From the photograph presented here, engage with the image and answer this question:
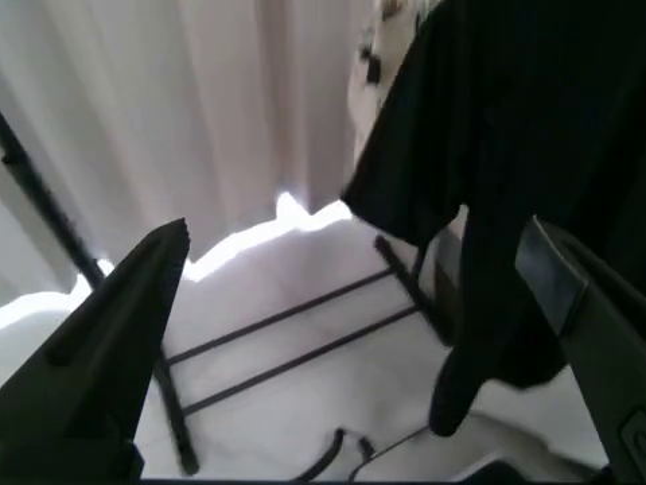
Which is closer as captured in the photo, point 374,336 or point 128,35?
point 128,35

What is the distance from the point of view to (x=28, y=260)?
108.5 centimetres

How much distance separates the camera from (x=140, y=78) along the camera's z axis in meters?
0.91

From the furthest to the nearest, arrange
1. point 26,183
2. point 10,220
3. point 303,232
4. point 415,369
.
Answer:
1. point 303,232
2. point 415,369
3. point 10,220
4. point 26,183

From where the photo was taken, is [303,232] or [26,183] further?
[303,232]

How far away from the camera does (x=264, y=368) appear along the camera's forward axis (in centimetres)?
113.6

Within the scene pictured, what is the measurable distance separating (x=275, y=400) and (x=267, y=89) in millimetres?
765

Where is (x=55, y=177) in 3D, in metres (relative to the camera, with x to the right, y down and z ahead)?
(-0.610, -0.149, 0.991)

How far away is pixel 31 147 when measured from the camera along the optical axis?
0.93 m

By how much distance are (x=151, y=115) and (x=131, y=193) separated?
23.1cm

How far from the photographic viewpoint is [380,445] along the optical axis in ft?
3.38

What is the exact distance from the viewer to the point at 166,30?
86.8 centimetres

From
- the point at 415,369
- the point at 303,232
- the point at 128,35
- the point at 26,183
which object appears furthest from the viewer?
the point at 303,232

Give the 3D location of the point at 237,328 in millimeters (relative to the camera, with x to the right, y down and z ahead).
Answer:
(-232, 235, 1194)

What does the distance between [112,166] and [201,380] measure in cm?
56.9

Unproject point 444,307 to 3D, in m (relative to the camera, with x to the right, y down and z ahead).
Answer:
(0.334, 0.179, 1.195)

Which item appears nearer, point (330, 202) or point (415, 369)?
point (415, 369)

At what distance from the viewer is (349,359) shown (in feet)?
3.82

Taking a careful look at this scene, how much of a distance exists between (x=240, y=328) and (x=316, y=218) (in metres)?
0.43

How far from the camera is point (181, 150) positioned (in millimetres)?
1072

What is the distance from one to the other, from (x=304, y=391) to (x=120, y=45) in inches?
34.58

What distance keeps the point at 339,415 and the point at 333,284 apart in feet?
1.23

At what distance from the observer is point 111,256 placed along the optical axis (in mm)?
1204
